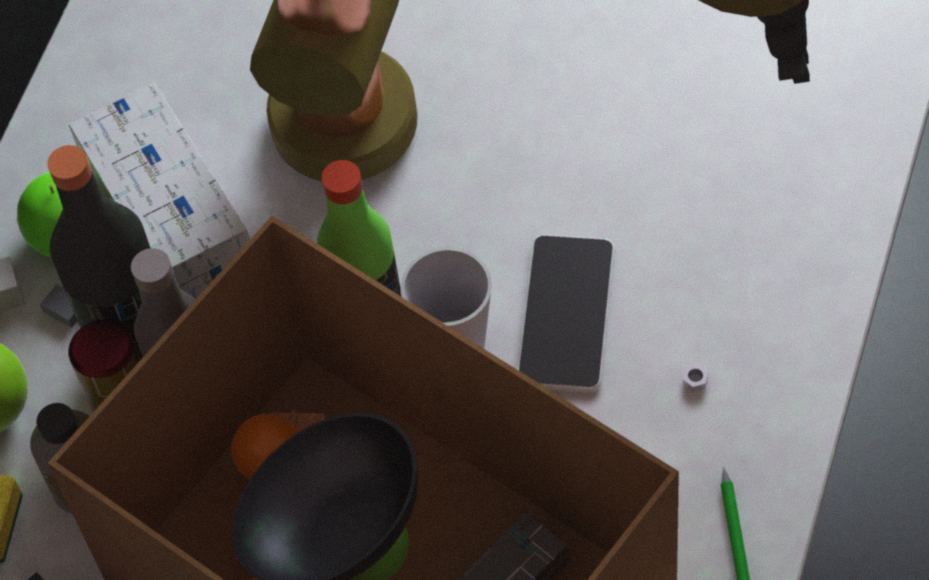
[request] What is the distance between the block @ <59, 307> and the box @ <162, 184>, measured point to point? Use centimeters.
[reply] About 14 cm.
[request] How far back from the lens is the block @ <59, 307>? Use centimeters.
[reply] About 210 cm.
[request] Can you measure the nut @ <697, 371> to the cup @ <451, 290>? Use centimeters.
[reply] About 22 cm.
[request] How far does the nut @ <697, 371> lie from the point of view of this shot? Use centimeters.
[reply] About 204 cm.
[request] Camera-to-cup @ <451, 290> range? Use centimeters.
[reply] About 206 cm.
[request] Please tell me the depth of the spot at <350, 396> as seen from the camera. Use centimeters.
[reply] About 205 cm.
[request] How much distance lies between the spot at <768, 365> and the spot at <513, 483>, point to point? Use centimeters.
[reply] About 24 cm.
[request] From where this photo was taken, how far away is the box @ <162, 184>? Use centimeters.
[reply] About 210 cm.
